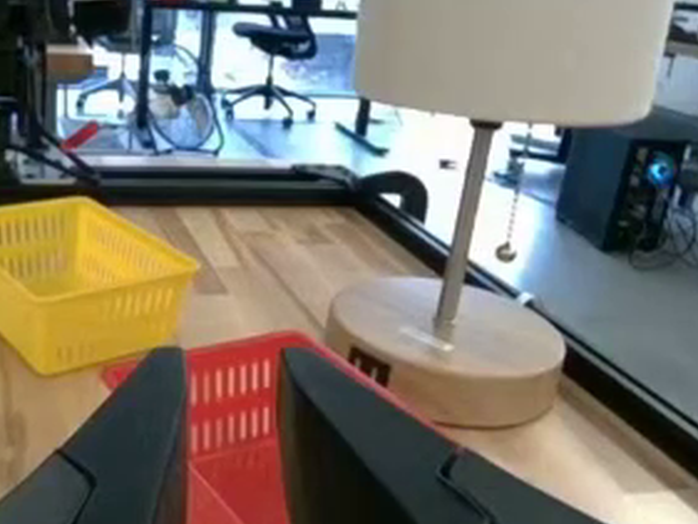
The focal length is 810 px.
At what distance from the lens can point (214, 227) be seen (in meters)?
0.721

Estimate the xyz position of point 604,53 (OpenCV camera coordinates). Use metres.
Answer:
(0.114, -0.096, 0.403)

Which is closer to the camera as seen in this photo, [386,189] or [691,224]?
[386,189]

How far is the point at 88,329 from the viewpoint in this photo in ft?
1.477

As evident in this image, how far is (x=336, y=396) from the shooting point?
0.305 ft

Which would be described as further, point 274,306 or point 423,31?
point 274,306

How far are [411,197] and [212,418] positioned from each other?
0.480 meters

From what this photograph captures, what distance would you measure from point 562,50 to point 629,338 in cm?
264.1

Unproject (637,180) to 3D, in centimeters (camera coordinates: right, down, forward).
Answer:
(116.8, -34.5, 370.8)

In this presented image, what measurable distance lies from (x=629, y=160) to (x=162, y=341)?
3431 mm

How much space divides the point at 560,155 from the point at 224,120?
179.7 centimetres

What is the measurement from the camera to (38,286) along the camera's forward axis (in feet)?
1.809

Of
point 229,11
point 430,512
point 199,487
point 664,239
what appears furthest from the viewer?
point 229,11

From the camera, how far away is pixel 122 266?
1.744 ft

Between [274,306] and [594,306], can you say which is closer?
[274,306]

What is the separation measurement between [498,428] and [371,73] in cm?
20.6

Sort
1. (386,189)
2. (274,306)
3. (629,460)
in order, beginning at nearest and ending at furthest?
1. (629,460)
2. (274,306)
3. (386,189)

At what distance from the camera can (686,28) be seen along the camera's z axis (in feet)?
12.721

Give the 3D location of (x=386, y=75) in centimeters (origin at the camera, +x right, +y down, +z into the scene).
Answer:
(1.7, -9.5, 42.5)

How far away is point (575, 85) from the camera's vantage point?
40.3 cm

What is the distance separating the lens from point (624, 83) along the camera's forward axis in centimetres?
41.5

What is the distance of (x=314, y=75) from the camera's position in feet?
15.973

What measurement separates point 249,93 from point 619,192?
2.013 metres
